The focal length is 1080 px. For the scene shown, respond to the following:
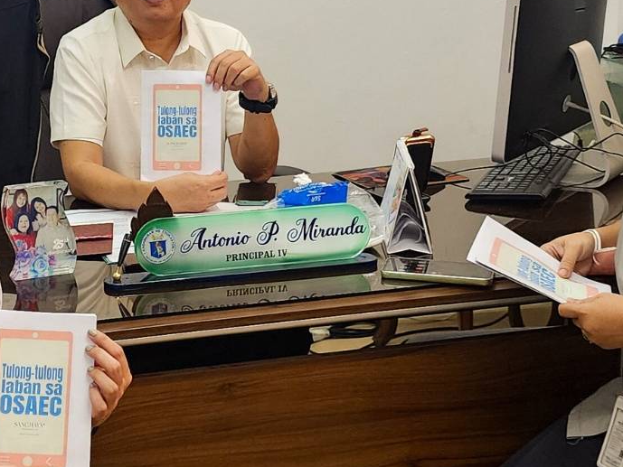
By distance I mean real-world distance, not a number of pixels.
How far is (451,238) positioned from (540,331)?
0.24 m

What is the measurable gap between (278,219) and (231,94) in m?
0.89

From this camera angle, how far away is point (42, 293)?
182 centimetres

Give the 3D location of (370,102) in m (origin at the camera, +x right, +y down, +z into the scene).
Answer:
(0.22, -0.50, 4.08)

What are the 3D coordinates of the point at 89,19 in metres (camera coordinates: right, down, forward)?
(-0.57, -0.55, 2.76)

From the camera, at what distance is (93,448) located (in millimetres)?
1780

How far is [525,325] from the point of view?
201cm

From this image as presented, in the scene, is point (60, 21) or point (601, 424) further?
point (60, 21)

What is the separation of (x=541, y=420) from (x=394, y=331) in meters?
0.38

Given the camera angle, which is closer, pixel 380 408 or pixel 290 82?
pixel 380 408

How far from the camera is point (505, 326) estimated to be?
199 centimetres

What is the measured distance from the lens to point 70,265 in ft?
6.28

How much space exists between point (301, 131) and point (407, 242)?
205cm

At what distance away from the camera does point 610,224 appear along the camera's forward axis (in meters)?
2.13

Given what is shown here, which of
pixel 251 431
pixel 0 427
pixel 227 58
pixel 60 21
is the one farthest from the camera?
pixel 60 21

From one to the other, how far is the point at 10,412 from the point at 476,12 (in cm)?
310

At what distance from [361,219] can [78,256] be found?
1.74 ft

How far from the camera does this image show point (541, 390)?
6.77 ft

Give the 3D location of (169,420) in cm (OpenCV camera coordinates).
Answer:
(-24, 32, 183)

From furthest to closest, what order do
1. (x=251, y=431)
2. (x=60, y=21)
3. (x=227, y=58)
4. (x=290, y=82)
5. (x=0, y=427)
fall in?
(x=290, y=82)
(x=60, y=21)
(x=227, y=58)
(x=251, y=431)
(x=0, y=427)

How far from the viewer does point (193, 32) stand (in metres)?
2.61

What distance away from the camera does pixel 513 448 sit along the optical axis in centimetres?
208

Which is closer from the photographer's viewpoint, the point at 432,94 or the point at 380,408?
the point at 380,408
